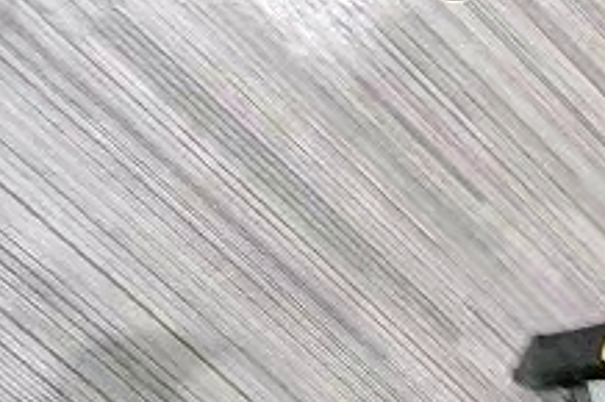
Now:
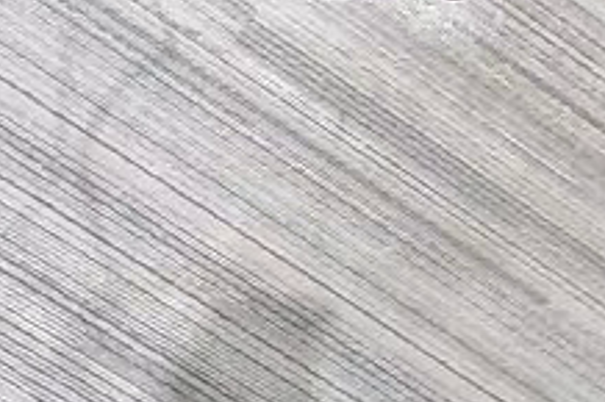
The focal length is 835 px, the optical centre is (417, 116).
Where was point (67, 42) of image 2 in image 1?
out of view
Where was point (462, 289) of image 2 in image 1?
[295, 331]
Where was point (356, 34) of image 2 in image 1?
[228, 45]
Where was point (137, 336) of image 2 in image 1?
out of view
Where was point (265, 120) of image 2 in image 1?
[109, 116]
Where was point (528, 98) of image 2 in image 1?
[400, 142]
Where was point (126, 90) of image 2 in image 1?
out of view
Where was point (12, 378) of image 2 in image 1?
out of view
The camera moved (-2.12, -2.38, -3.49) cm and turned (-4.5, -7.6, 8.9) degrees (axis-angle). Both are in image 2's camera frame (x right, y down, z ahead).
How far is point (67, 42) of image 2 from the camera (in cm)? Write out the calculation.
Match in image 1: out of view, so can't triangulate
Depth by eye: about 63.0 cm
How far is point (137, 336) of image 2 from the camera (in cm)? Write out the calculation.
Match in image 1: out of view, so can't triangulate
Depth by eye: about 58.5 cm
